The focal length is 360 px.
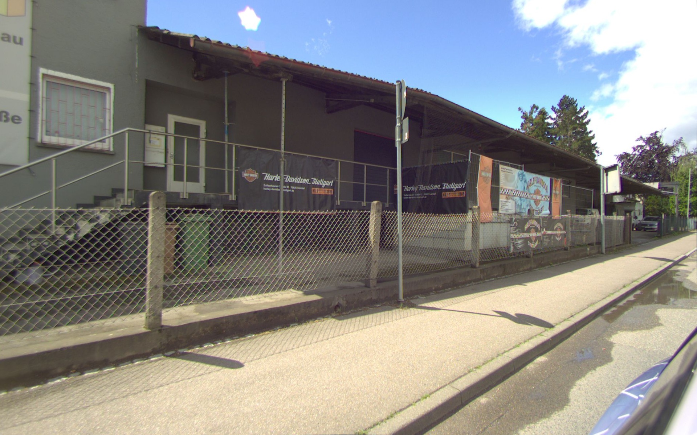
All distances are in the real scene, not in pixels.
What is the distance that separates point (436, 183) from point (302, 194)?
3775 millimetres

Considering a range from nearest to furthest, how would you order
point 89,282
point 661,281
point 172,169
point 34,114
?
point 89,282, point 34,114, point 661,281, point 172,169

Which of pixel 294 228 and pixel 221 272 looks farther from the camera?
pixel 294 228

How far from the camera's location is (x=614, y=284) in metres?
7.52

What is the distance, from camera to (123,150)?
7789 millimetres

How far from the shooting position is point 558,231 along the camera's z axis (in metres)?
10.7

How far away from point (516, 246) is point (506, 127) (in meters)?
4.98

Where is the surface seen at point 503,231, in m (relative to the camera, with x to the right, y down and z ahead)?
(4.75, 0.53, 10.72)

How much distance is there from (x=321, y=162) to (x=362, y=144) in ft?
13.5

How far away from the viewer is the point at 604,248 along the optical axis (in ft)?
45.7

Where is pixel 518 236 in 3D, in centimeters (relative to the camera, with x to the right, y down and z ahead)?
(420, 54, 868)

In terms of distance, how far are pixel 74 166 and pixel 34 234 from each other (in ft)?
5.11

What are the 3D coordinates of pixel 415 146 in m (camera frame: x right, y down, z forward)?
(2.92, -2.61, 14.63)

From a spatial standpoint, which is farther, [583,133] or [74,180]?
[583,133]

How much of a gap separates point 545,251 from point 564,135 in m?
75.9

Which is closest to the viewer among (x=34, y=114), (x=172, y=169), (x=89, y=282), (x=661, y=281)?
(x=89, y=282)

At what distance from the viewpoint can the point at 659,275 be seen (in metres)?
9.58

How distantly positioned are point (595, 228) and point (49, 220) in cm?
1655

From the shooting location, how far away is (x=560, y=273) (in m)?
8.54

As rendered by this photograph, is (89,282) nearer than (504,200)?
Yes

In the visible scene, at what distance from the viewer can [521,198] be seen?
11.4 metres

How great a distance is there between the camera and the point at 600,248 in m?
13.7

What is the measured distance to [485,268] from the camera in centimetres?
768
